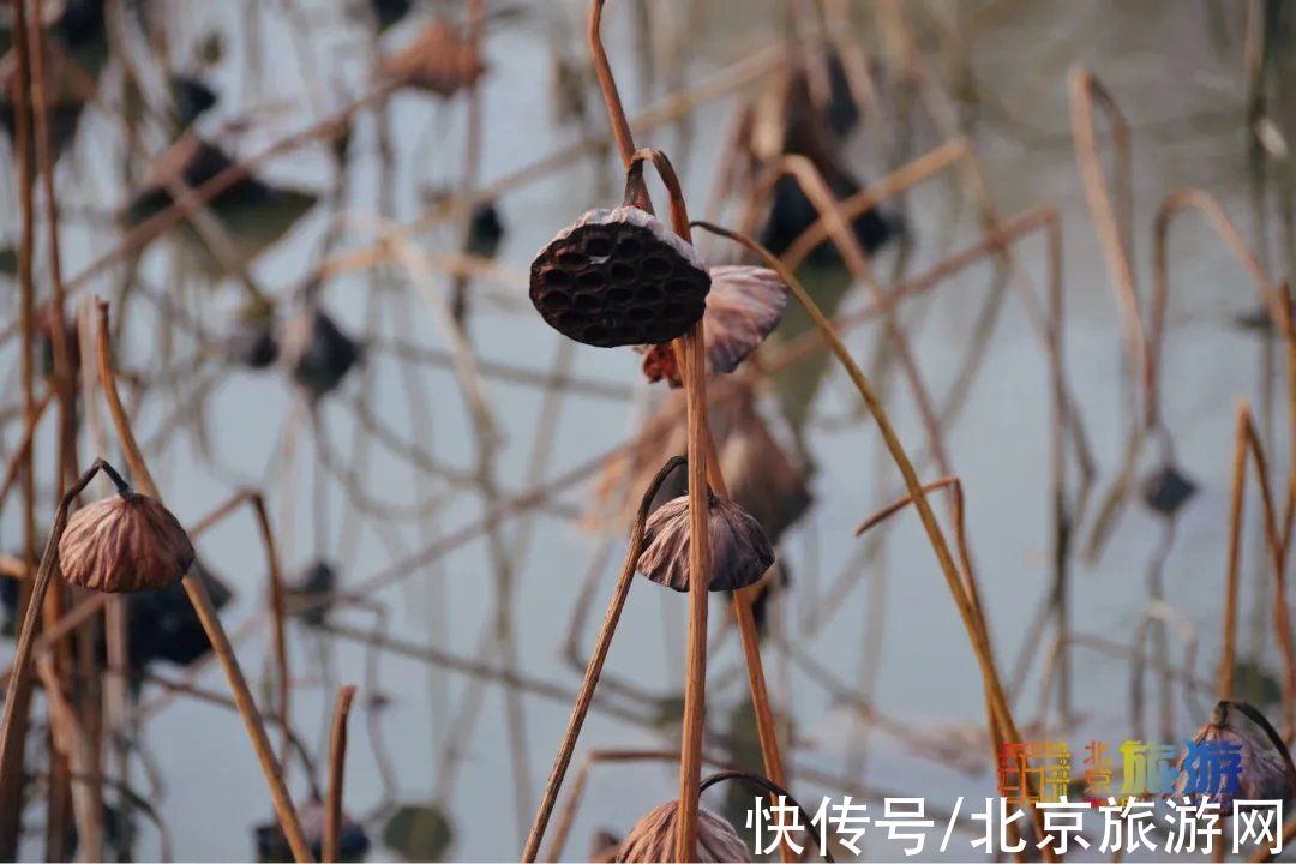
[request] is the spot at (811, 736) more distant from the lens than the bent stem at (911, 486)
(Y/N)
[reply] Y.
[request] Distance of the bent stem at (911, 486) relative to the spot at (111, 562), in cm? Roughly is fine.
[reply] My estimate is 43 centimeters.
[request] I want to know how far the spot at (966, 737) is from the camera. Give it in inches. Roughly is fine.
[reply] It's 88 inches away.
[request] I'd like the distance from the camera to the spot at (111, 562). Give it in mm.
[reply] The depth is 1372 millimeters.
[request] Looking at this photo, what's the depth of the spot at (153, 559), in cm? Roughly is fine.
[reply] That's 138 centimeters.
